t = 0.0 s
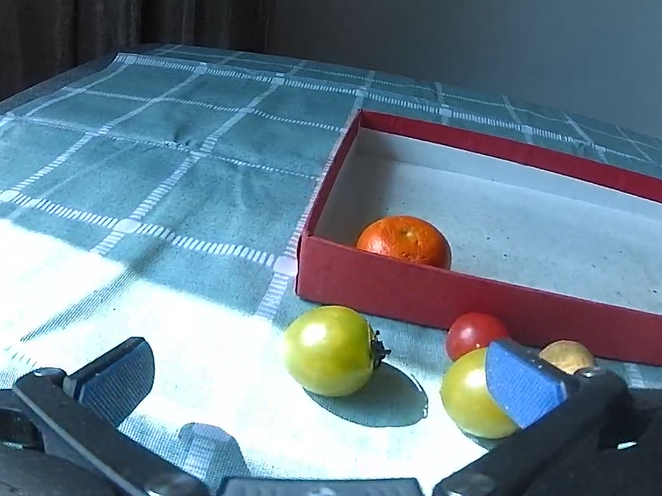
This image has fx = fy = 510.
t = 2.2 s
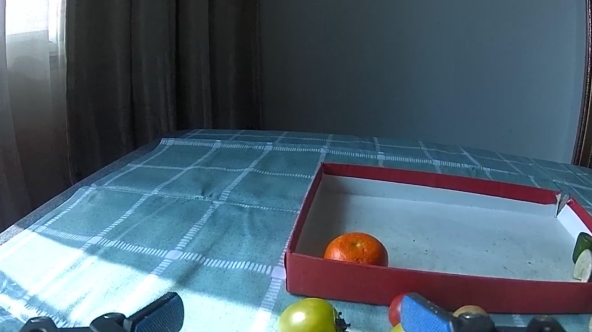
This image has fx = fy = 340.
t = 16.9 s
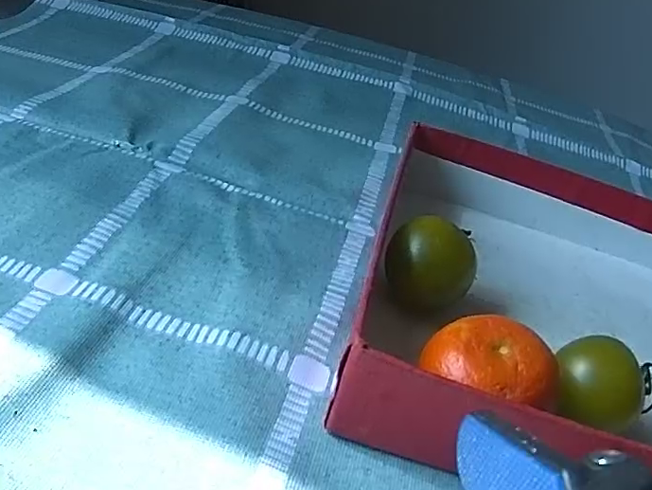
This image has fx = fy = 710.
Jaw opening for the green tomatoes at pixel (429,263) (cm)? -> It's about 3.5 centimetres across.
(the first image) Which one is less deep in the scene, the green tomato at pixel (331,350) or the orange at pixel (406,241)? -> The green tomato is the nearer one.
